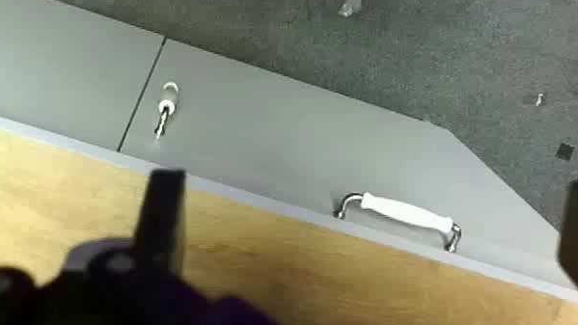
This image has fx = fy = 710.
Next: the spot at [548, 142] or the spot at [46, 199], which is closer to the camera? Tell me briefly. The spot at [46, 199], it seems.
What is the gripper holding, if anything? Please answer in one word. Nothing
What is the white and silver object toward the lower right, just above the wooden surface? A drawer or cabinet handle
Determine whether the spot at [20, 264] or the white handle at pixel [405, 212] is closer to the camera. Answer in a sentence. The spot at [20, 264] is closer to the camera.
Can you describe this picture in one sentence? A camera on a gripper looks down past a wooden surface at grey panels fitted with white-and-metal handles, with a dark grey floor beyond and blurry dark gripper parts at the edges.
